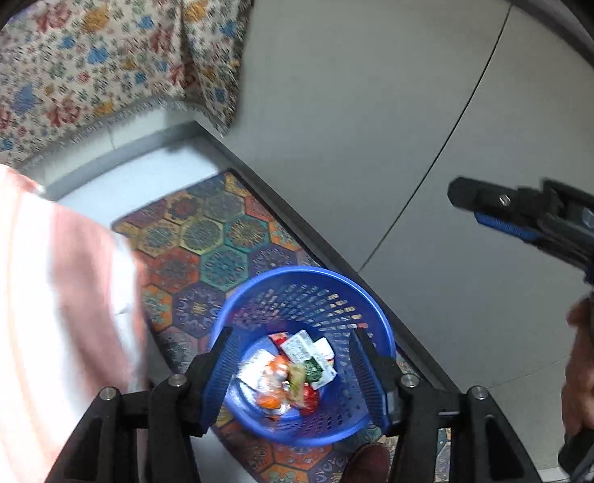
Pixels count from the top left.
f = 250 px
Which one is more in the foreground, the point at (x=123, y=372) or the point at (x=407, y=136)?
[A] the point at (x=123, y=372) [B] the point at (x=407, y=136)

A

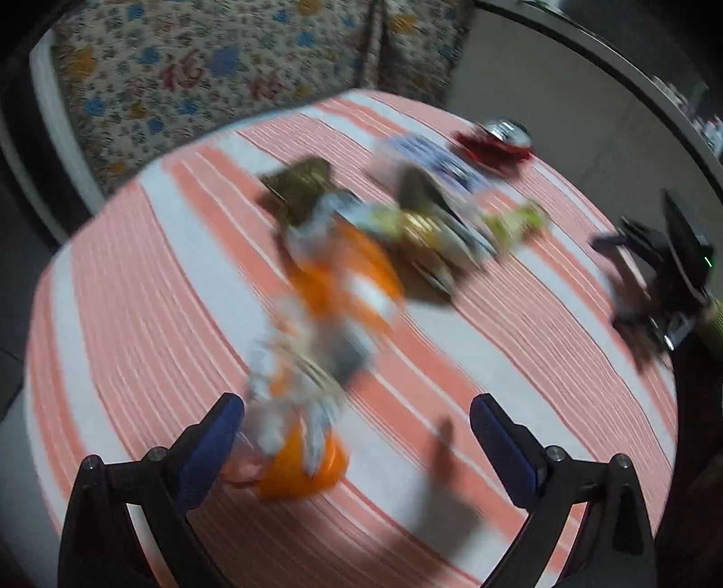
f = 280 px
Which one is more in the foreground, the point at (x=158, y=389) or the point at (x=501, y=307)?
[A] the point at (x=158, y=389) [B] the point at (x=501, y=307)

A

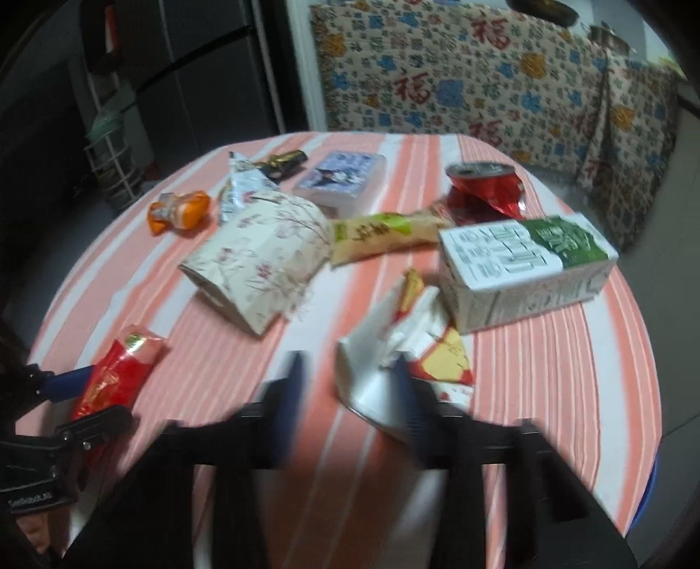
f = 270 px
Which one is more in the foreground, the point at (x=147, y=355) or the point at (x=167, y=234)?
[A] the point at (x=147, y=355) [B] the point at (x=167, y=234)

A

